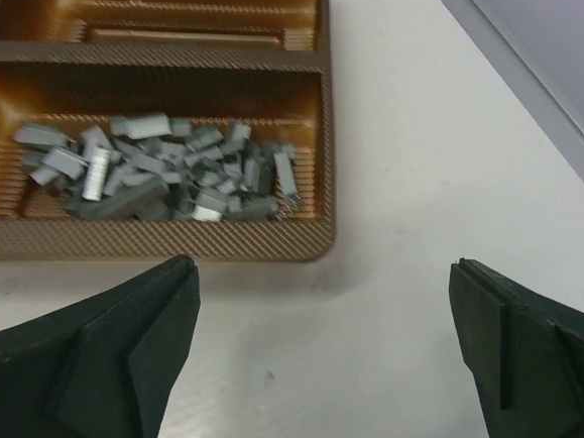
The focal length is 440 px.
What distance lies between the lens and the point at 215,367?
21.1cm

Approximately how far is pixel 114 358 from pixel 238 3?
0.963ft

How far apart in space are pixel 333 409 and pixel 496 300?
0.394 ft

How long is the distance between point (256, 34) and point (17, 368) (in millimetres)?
296

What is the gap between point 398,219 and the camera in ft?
0.816

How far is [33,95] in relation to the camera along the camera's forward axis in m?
0.265

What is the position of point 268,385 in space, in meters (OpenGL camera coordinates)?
(-0.010, -0.077, -0.206)

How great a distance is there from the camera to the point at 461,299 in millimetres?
135

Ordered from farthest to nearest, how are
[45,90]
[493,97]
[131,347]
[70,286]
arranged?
[493,97]
[45,90]
[70,286]
[131,347]

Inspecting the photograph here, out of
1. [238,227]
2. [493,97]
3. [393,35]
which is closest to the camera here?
[238,227]

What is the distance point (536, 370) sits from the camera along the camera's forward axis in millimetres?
85

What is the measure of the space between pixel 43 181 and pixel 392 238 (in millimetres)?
191

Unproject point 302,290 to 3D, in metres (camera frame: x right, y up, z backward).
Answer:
(0.006, -0.037, -0.229)

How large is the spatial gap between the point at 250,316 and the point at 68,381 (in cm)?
14.5

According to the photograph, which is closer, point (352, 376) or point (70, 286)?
point (352, 376)

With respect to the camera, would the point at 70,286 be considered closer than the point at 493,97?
Yes

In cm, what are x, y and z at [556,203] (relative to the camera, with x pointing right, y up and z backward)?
(16.3, 1.0, -25.4)

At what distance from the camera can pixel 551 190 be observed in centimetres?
25.9

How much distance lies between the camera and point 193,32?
320 mm

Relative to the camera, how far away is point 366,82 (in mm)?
305

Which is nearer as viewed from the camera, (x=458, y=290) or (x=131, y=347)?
(x=131, y=347)

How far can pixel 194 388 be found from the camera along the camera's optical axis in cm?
20.7

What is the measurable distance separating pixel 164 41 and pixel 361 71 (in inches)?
5.57
